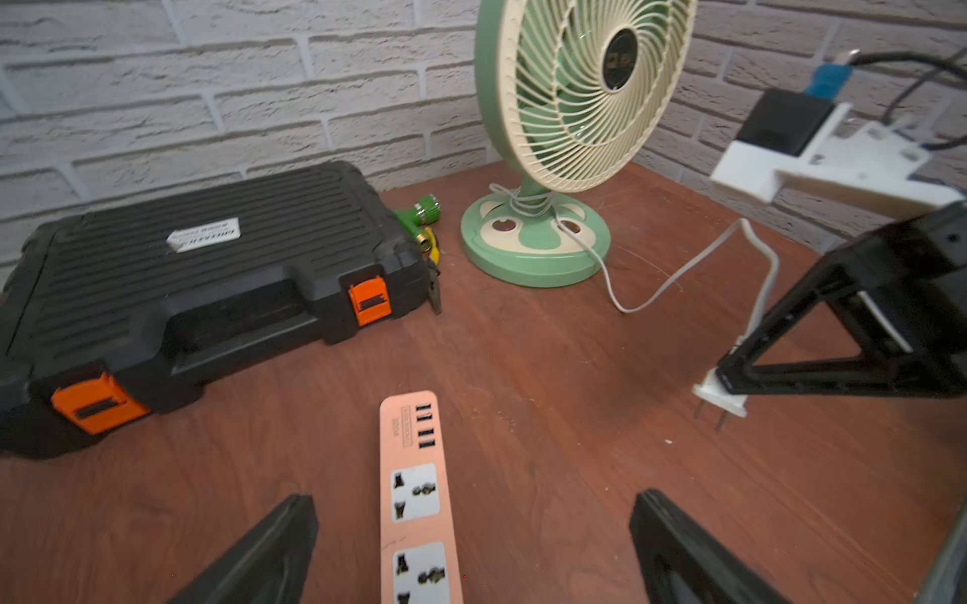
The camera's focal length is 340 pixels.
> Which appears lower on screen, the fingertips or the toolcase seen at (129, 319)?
The fingertips.
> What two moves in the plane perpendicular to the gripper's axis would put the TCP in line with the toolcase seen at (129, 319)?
27.9 cm to the left, 4.2 cm down.
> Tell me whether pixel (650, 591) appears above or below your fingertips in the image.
Below.
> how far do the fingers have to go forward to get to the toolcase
Approximately 17.5 cm.
